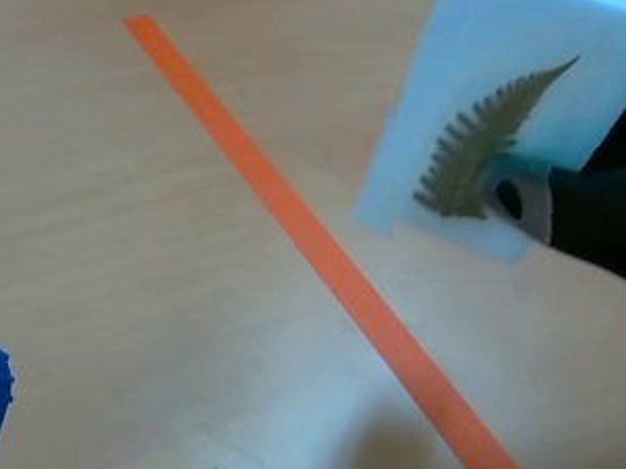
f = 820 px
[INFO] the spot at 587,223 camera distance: 24.5 centimeters
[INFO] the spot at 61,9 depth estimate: 54.8 centimeters
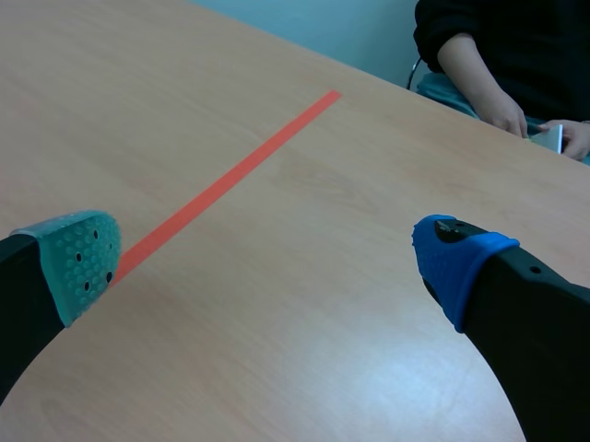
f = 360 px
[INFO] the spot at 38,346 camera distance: 8.8 centimeters
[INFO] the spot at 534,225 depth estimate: 42.8 centimeters
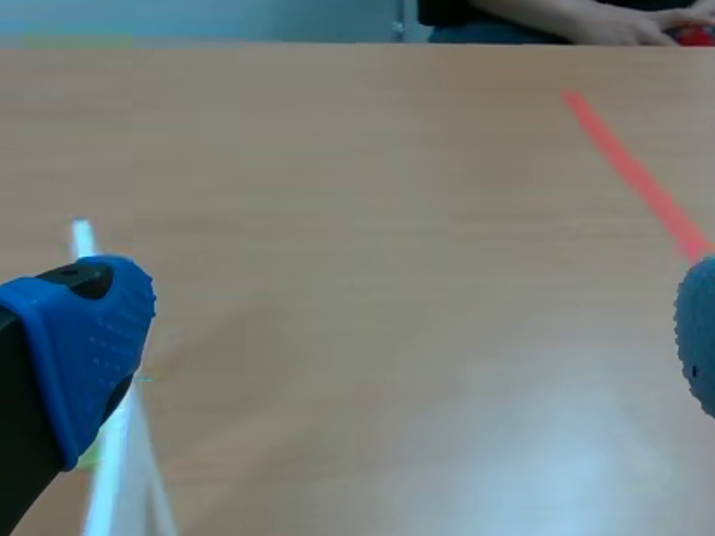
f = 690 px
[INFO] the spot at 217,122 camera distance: 47.0 centimeters
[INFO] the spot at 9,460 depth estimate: 8.4 centimeters
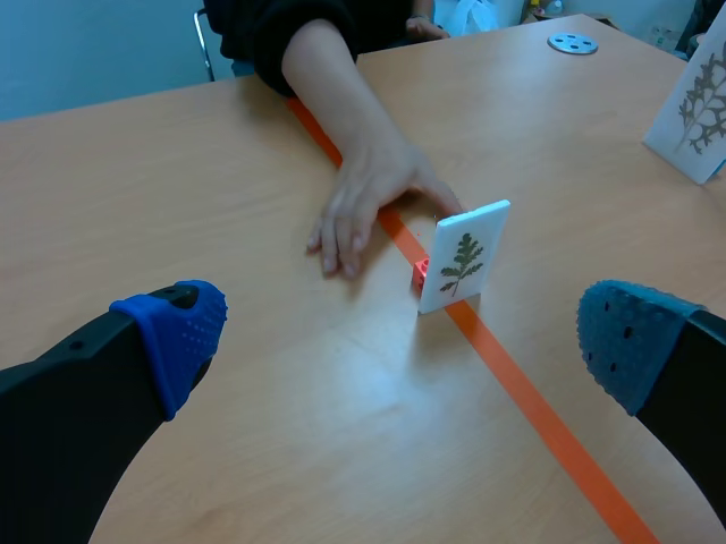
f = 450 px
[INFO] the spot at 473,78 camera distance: 57.6 centimeters
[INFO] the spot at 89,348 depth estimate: 7.4 centimeters
